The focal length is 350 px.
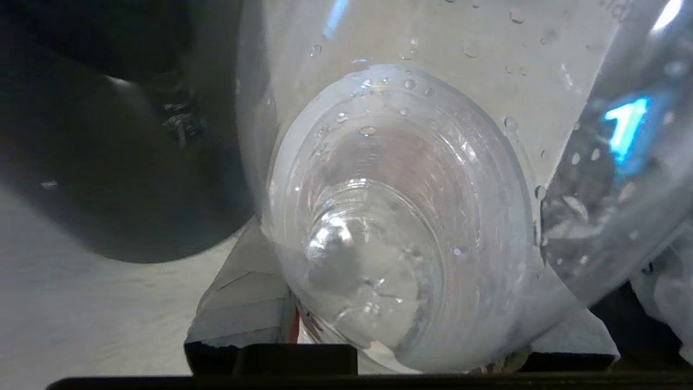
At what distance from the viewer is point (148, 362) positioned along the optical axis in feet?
0.509

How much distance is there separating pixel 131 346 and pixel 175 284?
32 millimetres

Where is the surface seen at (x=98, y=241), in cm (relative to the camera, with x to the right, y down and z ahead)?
(-12.8, 2.3, 17.7)

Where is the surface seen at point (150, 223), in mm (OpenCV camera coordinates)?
(-107, 15, 186)

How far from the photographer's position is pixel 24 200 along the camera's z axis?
7.06 inches

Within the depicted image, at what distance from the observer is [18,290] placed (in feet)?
0.526

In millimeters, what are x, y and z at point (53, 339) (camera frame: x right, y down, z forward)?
(-132, 64, 153)

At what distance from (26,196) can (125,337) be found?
9.5cm

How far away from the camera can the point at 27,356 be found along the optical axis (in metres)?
0.149

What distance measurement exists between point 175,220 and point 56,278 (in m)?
0.058

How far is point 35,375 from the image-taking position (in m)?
0.147

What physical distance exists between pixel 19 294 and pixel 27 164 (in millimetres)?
69

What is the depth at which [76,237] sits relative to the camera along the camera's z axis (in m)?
0.175

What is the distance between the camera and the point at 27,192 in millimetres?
181

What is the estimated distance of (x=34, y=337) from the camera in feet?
0.500

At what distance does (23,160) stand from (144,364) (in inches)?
5.00

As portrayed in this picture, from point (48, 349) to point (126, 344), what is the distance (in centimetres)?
3.1

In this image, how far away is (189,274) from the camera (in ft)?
0.577
